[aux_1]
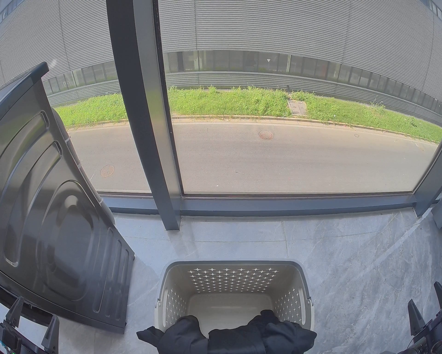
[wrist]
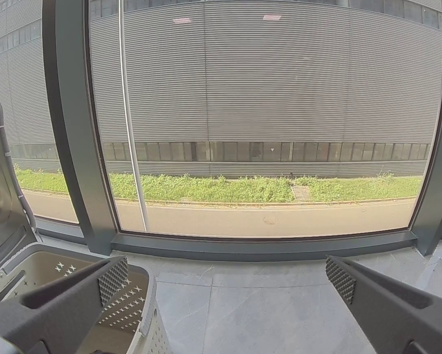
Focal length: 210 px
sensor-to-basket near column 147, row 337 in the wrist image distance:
32.7 cm
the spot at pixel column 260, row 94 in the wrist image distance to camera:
66.2 cm
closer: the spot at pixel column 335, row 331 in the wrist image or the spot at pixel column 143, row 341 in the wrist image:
The spot at pixel column 143, row 341 in the wrist image
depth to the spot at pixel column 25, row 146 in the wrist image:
80.3 cm
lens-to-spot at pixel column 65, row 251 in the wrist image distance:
43.7 cm
